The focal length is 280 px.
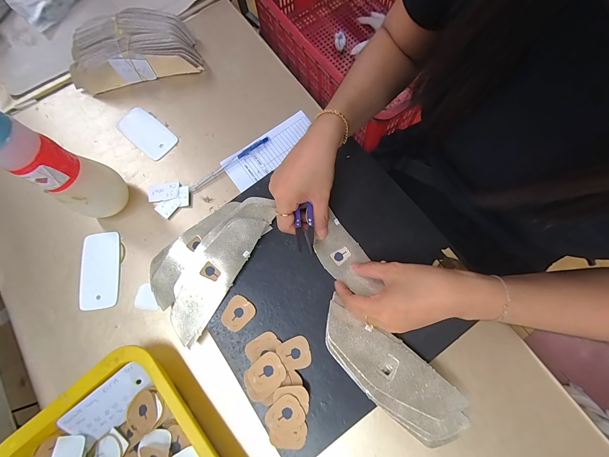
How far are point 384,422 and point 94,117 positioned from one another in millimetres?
604

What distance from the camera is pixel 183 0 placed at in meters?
0.499

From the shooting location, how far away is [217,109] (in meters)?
0.441

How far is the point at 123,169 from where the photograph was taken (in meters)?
0.422

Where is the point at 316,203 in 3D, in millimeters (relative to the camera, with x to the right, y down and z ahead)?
(14, -30, 323)

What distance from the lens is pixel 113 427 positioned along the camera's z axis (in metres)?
0.321

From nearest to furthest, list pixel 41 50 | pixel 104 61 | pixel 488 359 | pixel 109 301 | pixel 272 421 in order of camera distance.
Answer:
pixel 272 421 → pixel 488 359 → pixel 109 301 → pixel 104 61 → pixel 41 50

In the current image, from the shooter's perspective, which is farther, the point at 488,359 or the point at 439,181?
the point at 439,181

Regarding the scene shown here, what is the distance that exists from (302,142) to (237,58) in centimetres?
27.3

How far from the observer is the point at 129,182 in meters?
0.419

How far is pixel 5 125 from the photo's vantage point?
0.253 meters

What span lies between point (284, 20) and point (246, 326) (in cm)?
77.3

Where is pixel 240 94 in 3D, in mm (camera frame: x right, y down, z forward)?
(-105, -219, 454)

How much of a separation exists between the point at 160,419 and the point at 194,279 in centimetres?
15.6

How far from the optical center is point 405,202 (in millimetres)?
369

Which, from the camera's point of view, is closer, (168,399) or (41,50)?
(168,399)

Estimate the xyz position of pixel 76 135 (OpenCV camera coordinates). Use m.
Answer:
(-0.364, -0.148, 0.444)

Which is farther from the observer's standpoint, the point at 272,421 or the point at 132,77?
the point at 132,77

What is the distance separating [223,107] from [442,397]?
19.13 inches

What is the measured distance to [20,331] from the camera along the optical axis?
36.8 cm

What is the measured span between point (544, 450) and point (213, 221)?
0.458m

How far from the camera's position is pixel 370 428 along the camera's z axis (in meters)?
0.317

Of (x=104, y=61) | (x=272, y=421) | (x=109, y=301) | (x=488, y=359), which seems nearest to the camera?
(x=272, y=421)
